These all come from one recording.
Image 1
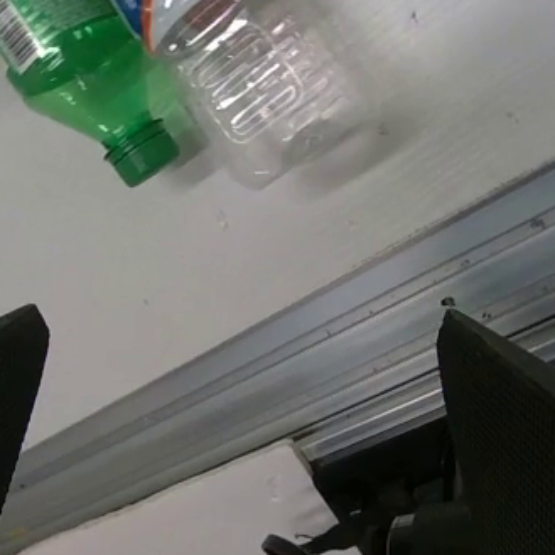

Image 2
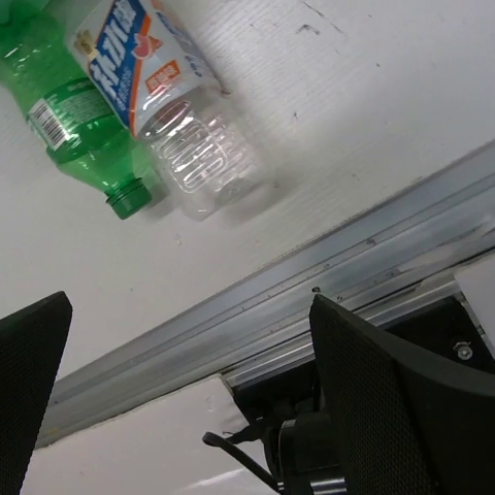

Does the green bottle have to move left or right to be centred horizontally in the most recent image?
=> right
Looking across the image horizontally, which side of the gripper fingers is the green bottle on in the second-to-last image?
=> left
